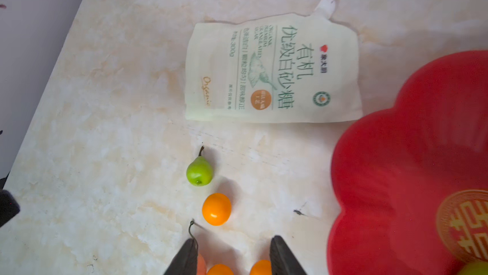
After a vertical flip of this frame, where would the fruit bowl at 422,170 appear: left or right?
Right

Would the fruit bowl at 422,170 sit on the right once the photo is rotated through 180 degrees?
No

